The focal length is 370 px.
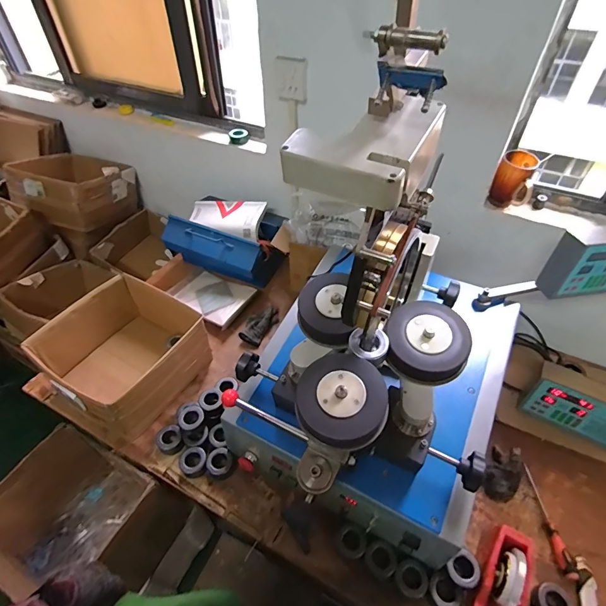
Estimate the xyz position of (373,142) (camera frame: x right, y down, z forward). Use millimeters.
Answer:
(61, -140, 327)

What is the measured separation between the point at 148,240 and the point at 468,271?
4.147ft

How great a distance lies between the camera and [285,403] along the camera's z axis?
77.3 cm

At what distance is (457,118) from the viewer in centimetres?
85.2

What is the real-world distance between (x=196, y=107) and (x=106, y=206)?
48.0cm

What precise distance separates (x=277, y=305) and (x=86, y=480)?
0.746 m

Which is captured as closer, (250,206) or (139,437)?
(139,437)

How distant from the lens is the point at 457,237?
3.343ft

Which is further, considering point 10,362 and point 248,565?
point 10,362

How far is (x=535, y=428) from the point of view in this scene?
93.9 cm

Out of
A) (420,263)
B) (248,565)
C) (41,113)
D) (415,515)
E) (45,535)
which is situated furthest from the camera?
(41,113)

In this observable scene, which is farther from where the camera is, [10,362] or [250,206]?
[10,362]

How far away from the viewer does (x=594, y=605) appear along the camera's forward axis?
68.7 cm

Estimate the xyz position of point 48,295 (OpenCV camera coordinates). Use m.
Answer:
(-0.912, -0.026, 1.345)

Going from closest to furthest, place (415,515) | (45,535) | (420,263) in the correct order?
1. (415,515)
2. (420,263)
3. (45,535)

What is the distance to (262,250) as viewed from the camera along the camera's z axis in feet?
3.863

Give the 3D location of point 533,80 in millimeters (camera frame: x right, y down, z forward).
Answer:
(470, -455, 765)

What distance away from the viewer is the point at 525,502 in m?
0.820

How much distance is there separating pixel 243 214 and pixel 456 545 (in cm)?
101.1

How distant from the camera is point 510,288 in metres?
0.873

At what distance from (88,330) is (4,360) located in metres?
1.007

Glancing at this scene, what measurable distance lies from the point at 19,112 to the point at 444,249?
1.768 meters

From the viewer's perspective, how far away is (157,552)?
3.299ft
